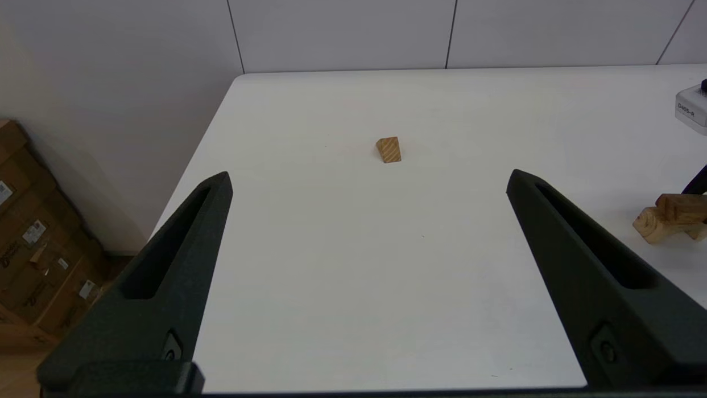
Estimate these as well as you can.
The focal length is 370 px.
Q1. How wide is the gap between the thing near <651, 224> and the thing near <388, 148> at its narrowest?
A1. approximately 11 in

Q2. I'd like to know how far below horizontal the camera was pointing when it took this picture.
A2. approximately 44 degrees

